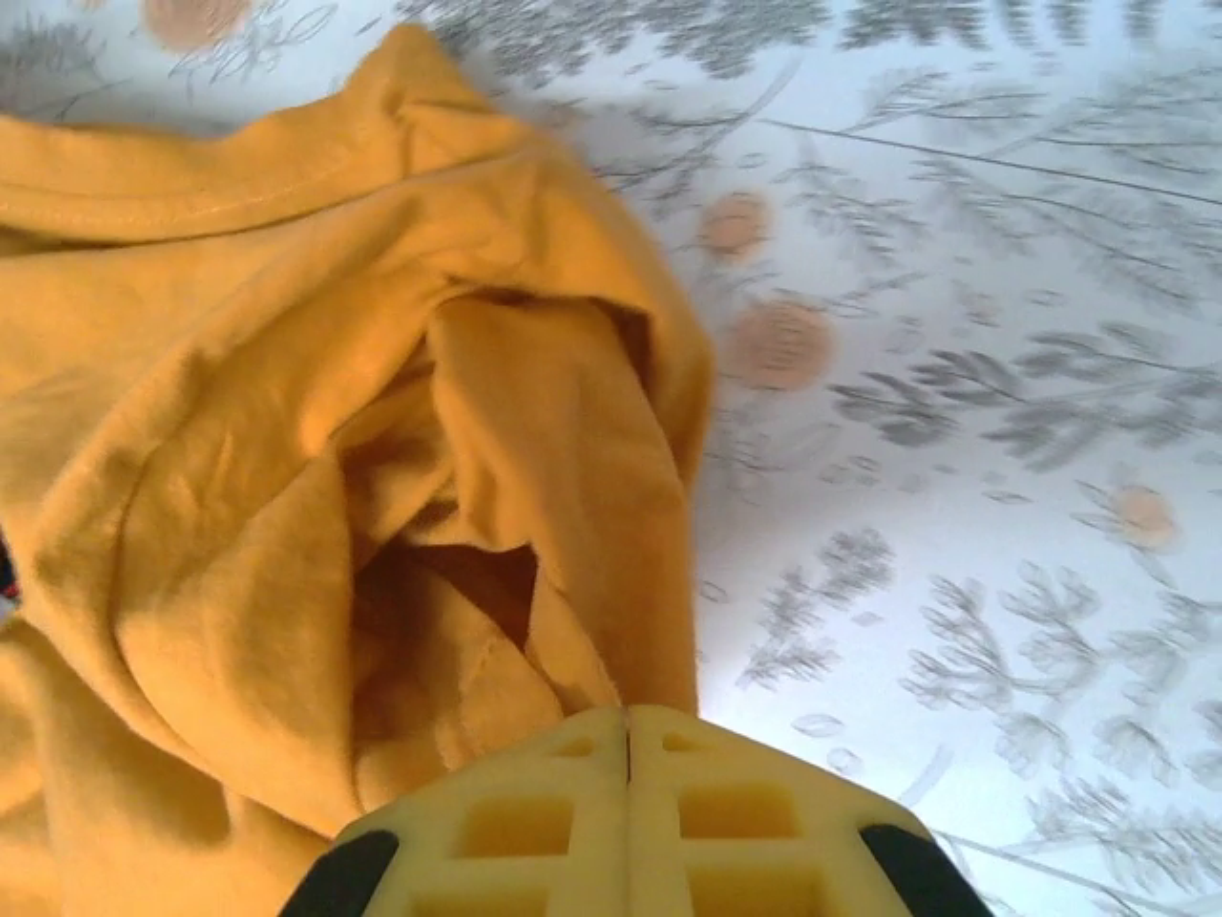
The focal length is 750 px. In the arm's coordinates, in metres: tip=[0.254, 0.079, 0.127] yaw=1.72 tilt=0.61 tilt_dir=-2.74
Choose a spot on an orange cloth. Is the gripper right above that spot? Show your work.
Orange cloth: at (354, 373)
Spot straight below the gripper: (670, 682)
Gap right in the image ≈ -0.070 m
Gap up in the image ≈ 0.067 m
Image right, in the arm's axes = (cos(yaw), sin(yaw)) = (cos(1.72), sin(1.72)) = (-0.149, 0.989)
Image up, in the arm's axes = (-sin(yaw), cos(yaw)) = (-0.989, -0.149)
Move = gap right · image right + gap up · image up = -0.070 · (-0.149, 0.989) + 0.067 · (-0.989, -0.149) = (-0.056, -0.079) m
Target = tip + move = (0.254, 0.079) + (-0.056, -0.079) = (0.198, 0.000) m
Distance to move = √((-0.056)² + (-0.079)²) = 0.097 m
Lined up (within 0.02 m)? 0.097 ≥ 0.02, so no
